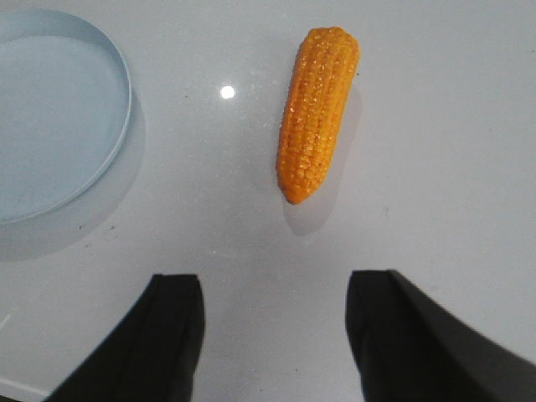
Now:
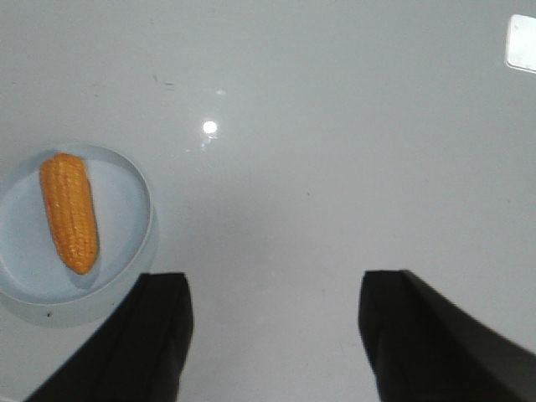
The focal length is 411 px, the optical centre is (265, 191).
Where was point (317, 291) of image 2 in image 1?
[374, 203]
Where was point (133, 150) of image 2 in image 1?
[108, 21]
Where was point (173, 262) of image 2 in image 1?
[164, 167]
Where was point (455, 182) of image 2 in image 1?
out of view
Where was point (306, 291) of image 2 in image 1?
[358, 204]
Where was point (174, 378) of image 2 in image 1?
on the gripper
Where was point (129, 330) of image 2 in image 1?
on the gripper
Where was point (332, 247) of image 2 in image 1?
[393, 143]
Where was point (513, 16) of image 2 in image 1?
out of view
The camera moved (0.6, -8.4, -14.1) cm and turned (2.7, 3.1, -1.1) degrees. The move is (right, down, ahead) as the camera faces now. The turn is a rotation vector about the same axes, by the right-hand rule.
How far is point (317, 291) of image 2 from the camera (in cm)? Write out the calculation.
Match in image 1: (374, 203)
Lens distortion: small
Without the rotation = (374, 203) rotated by (-2.7, -3.1, 1.1) degrees = (350, 224)
Shift in y = 224 - 291 = -67 px
Pixels from centre = 224 - 191 = 33 px
Depth = (focal length * move down - pixels from centre * move ahead) / shift = (411 * (-8.4) - 33 * (-14.1)) / (-67) = (-3452.4 - (-465.3)) / (-67) = -2987.1 / (-67) = 44.6 cm
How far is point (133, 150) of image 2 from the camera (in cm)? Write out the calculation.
Match in image 1: (108, 21)
Lens distortion: small
Without the rotation = (108, 21) rotated by (-2.7, -3.1, 1.1) degrees = (88, 37)
Shift in y = 37 - 150 = -113 px
Pixels from centre = 37 - 191 = -154 px
Depth = (focal length * move down - pixels from centre * move ahead) / shift = (411 * (-8.4) - (-154) * (-14.1)) / (-113) = (-3452.4 - 2171.4) / (-113) = -5623.8 / (-113) = 49.8 cm
